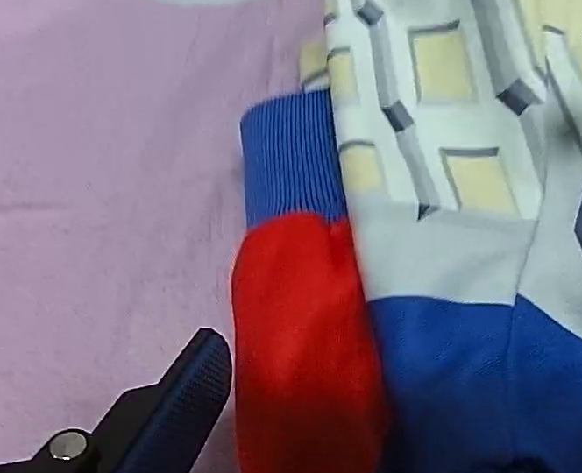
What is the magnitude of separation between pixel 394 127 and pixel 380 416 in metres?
0.066

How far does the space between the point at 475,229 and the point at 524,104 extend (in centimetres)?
3.3

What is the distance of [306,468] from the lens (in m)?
0.098

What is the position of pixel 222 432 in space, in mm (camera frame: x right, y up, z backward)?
(-20, -50, -133)

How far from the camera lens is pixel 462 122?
4.71 inches

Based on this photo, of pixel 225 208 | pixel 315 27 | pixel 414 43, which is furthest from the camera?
pixel 315 27

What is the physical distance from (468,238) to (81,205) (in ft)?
0.415

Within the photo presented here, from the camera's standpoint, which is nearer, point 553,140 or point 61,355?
point 553,140

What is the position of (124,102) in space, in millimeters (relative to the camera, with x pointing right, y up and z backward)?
(-66, 48, -196)

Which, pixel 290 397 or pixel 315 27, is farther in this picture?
pixel 315 27

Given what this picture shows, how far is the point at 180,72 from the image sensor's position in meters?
0.203

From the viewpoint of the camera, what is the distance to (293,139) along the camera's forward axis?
0.144 m

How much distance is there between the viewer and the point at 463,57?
0.408ft

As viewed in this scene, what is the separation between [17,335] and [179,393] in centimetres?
8.3

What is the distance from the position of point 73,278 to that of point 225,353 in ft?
0.225

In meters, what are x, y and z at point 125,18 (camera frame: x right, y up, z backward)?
(-0.080, 0.094, -0.224)

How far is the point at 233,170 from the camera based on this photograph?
176 mm

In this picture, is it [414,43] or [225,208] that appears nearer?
[414,43]

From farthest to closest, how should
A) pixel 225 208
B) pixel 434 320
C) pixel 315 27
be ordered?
pixel 315 27, pixel 225 208, pixel 434 320

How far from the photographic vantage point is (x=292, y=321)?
0.109 metres

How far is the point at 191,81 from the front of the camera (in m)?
0.200

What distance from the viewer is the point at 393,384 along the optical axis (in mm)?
98

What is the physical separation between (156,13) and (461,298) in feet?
0.629
